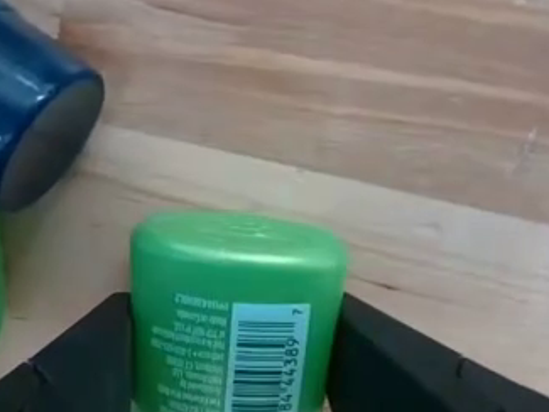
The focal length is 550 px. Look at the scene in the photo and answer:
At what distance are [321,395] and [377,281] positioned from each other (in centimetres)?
3.0

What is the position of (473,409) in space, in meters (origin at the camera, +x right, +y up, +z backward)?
(0.022, -0.023, -0.065)

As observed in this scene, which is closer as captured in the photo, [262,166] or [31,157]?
[31,157]

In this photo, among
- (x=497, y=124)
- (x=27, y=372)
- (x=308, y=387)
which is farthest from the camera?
(x=497, y=124)

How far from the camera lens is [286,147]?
0.109m

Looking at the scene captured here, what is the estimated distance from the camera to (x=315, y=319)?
0.088 metres

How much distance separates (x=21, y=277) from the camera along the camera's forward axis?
0.109 metres

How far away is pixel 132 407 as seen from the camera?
9.0 centimetres

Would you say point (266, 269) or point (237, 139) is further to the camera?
point (237, 139)

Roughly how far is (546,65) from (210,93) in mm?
61

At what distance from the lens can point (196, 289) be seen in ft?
0.270

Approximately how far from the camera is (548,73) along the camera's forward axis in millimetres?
110

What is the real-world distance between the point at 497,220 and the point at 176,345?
0.225ft

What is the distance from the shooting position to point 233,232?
93mm

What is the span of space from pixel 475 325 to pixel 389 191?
0.034 m

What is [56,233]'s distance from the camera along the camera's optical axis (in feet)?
0.354

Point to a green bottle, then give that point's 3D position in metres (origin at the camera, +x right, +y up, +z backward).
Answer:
(233, 355), at (-0.006, -0.023, -0.083)

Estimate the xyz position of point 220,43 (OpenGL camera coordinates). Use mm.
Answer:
(-11, 31, -103)
